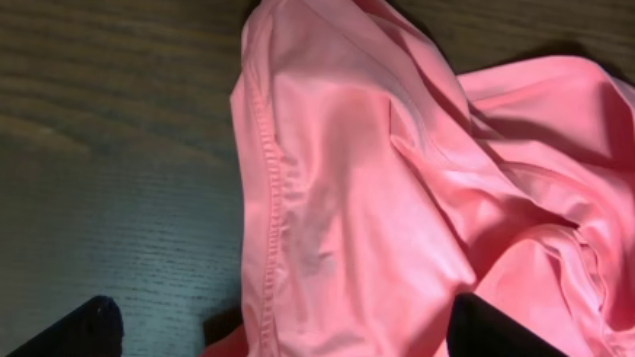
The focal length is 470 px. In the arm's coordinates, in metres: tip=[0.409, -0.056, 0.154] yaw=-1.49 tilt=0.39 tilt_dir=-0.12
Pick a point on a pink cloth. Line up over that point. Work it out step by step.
Pink cloth: pixel (522, 182)
Spot straight below the gripper: (249, 195)
Gap right in the image ≈ 0.141 m
Gap up in the image ≈ 0.009 m
Image right, in the arm's axes = (cos(yaw), sin(yaw)) = (cos(-1.49), sin(-1.49)) = (0.081, -0.997)
Image up, in the arm's axes = (-sin(yaw), cos(yaw)) = (0.997, 0.081)
Move = gap right × image right + gap up × image up = 0.141 × (0.081, -0.997) + 0.009 × (0.997, 0.081) = (0.020, -0.140) m
Target = tip + move = (0.409, -0.056) + (0.020, -0.140) = (0.429, -0.196) m
Length of the move = √(0.020² + (-0.140)²) = 0.141 m
Lined up to begin with (within 0.02 m)? 0.141 ≥ 0.02, so no
